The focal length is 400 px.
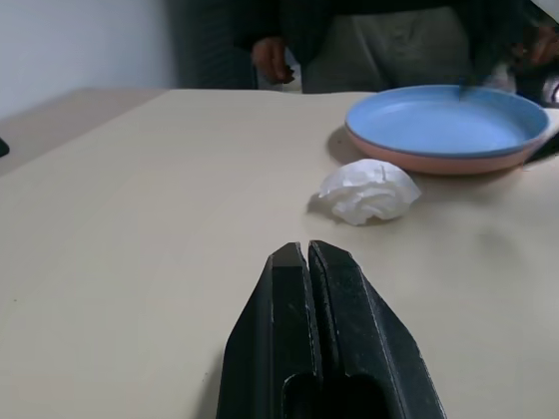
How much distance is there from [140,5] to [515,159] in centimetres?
86.4

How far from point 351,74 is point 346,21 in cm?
10.3

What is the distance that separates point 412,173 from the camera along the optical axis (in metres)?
0.357

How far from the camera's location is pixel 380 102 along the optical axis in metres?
0.465

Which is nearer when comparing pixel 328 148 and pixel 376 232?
pixel 376 232

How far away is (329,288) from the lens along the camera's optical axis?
0.071 meters

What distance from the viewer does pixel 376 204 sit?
11.36 inches

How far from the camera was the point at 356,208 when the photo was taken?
0.950 feet

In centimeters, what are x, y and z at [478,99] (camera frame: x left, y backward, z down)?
(-22.9, -46.0, -12.7)

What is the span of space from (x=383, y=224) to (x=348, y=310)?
23.6 centimetres

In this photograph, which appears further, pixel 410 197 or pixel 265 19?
pixel 265 19

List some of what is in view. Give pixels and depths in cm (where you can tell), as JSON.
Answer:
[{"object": "pink plate", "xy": [446, 162]}, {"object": "person", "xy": [387, 29], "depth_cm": 79.5}]

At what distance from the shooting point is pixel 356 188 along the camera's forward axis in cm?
29.1

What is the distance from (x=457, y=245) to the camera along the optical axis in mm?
268

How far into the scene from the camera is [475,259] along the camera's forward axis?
254 millimetres

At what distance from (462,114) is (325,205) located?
239 millimetres

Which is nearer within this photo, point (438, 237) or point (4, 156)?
point (438, 237)

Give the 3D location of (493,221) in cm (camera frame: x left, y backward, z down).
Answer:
(-15.5, -28.8, 0.9)
